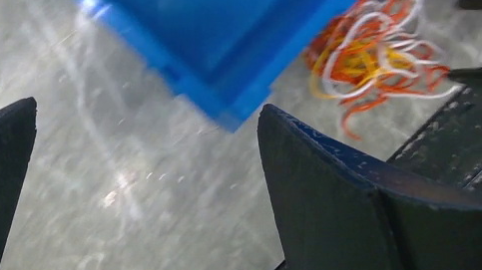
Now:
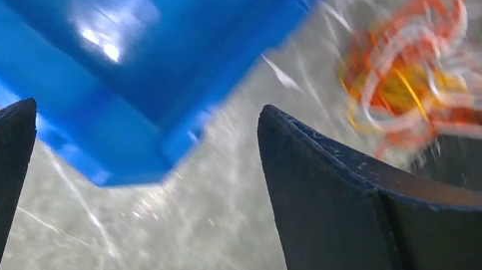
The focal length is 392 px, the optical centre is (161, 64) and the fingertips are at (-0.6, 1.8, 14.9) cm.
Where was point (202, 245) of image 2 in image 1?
[222, 208]
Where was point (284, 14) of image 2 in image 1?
out of view
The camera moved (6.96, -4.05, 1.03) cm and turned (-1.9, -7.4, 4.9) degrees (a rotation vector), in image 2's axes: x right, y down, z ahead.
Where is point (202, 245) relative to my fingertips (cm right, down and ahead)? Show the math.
Same point in image 1: (222, 208)
Lens distortion: small
With the camera's turn undone = (222, 208) rotated by (1.9, 7.4, -4.9) degrees = (286, 190)
Shift in x = 286 - 202 = 84 px
Pixels from centre = 286 - 161 = 125 px
Depth = (focal length * move right - pixels from centre * move ahead) / shift = (392 * 6.96 - 125 * 1.03) / 84 = (2728.32 - 128.75) / 84 = 2599.57 / 84 = 30.9 cm
Right of the camera ~ 3.3 cm
Down from the camera ~ 14.5 cm
From the fingertips = (right, down, depth) - fingertips = (3.3, 14.5, 30.9) - (-0.6, 1.8, 14.9) = (3.9, 12.7, 16.0) cm
Between the fingers? no
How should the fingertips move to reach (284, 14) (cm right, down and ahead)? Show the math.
Same point in image 1: out of view, so can't triangulate
Estimated depth ~ 22.9 cm
Right of the camera = (x - centre x) * depth / focal length = (284 - 161) * 22.9 / 392 = 7.2 cm
Down from the camera = (y - centre y) * depth / focal length = (14 - 64) * 22.9 / 392 = -2.9 cm
From the fingertips = (right, down, depth) - fingertips = (7.2, -2.9, 22.9) - (-0.6, 1.8, 14.9) = (7.8, -4.7, 8.0) cm
Between the fingers? no
